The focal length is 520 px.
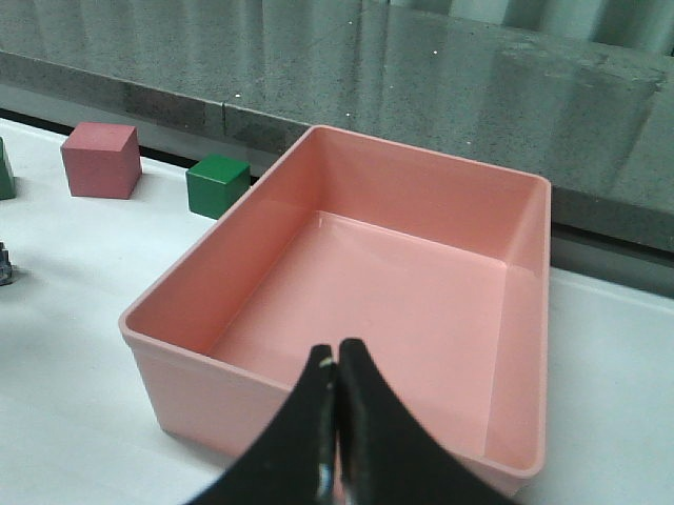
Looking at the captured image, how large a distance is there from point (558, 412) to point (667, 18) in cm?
88.0

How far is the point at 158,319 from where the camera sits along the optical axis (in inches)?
13.04

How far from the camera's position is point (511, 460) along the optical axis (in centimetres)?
29.4

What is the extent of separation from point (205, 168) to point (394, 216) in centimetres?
20.6

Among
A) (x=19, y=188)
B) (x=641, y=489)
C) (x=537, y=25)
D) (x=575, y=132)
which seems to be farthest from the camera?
(x=537, y=25)

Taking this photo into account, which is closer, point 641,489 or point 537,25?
point 641,489

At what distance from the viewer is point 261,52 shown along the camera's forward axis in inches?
27.68

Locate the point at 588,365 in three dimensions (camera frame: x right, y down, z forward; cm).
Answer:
(21.6, 10.7, 44.5)

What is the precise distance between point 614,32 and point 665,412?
0.836 m

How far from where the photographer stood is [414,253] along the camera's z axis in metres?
0.539

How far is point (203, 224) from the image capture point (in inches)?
21.53

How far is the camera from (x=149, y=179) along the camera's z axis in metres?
0.602

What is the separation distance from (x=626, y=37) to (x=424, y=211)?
73.5cm

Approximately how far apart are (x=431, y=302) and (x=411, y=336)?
0.050 metres

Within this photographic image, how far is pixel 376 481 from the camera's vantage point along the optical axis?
0.065 meters

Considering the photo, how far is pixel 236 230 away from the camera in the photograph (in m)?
0.407

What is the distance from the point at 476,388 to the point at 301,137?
0.906 ft

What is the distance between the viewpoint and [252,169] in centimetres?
60.6

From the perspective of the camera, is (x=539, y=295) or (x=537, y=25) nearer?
(x=539, y=295)

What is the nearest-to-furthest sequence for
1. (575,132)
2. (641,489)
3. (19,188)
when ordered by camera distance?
(641,489) → (19,188) → (575,132)

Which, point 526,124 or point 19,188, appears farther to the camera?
point 526,124

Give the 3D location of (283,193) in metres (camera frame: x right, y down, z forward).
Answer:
(-0.046, -0.044, 0.481)

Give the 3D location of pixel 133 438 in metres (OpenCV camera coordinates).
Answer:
(-0.135, 0.133, 0.351)
